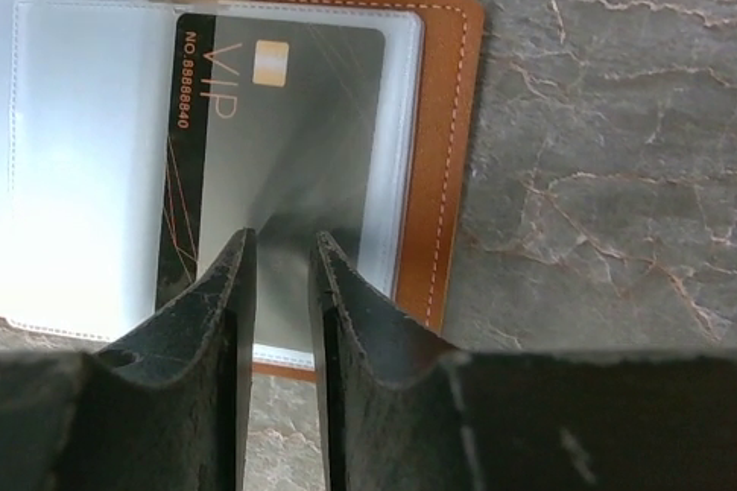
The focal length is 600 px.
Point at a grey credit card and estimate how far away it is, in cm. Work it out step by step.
Location: (272, 98)
Endpoints: (167, 174), (365, 192)
Apparent size = √((365 − 167)² + (192 − 174)²) = 199 px
Physical size ≈ 5.3 cm
Distance from the camera = focal length × physical size ÷ apparent size = 600 × 5.3 ÷ 199 = 16.0 cm
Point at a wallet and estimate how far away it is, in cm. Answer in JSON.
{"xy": [107, 126], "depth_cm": 16.1}
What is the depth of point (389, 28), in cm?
14.3
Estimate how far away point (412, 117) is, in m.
0.145
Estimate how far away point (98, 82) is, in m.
0.160
